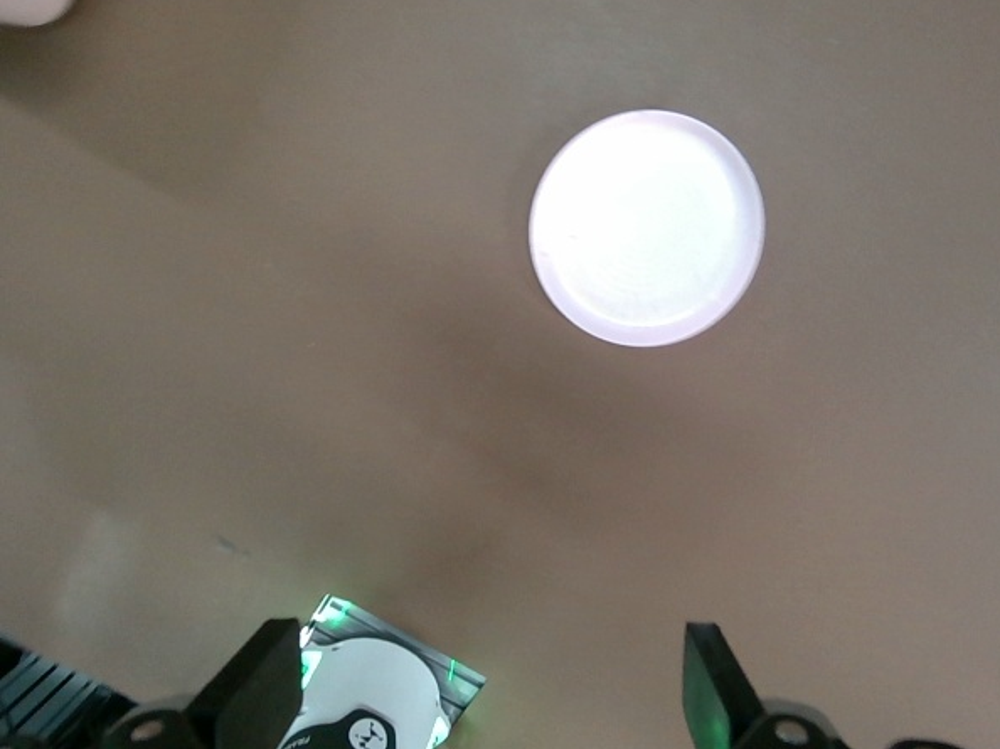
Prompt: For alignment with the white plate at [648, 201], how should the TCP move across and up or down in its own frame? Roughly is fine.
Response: right by 10 cm; up by 18 cm

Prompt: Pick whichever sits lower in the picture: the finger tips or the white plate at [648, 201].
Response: the finger tips

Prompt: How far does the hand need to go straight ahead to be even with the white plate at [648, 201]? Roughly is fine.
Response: 39 cm

